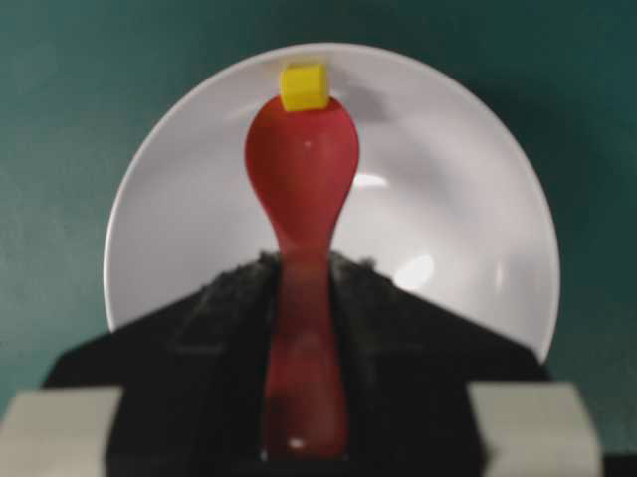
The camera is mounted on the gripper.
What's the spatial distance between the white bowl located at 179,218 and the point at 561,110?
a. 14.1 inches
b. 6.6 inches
b
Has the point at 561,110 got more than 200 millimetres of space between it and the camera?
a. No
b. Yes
b
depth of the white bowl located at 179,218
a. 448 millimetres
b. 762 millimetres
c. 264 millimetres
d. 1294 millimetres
c
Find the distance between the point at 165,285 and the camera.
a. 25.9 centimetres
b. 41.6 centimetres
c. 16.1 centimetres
a
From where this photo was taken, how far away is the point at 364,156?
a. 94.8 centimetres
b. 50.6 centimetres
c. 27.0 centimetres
c
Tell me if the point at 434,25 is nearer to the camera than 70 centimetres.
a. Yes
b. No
a
